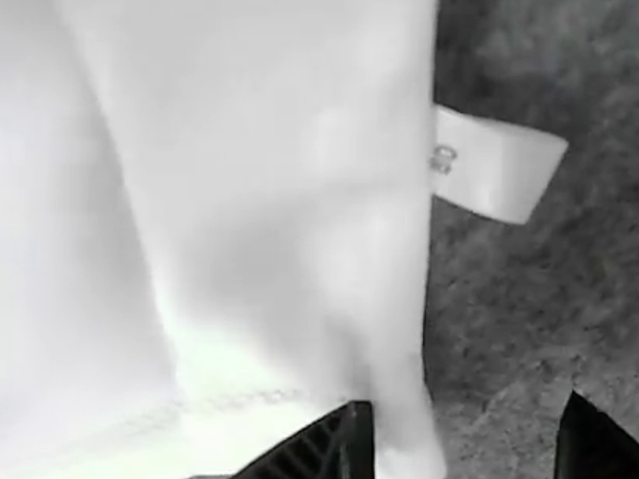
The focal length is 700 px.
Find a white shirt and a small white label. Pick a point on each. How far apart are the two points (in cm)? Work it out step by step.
White shirt: at (206, 173), depth ≈ 10.4 cm
Small white label: at (493, 164), depth ≈ 10.6 cm
Difference across the image ≈ 4.3 cm
Depth difference = 10.6 - 10.4 = 0.2 cm
Total distance = √(difference across the image² + depth difference²) = √(4.3² + 0.2²) = 4.3 cm
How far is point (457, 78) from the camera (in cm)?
10.0
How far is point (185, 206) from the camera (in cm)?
10.7
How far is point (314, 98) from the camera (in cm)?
9.9
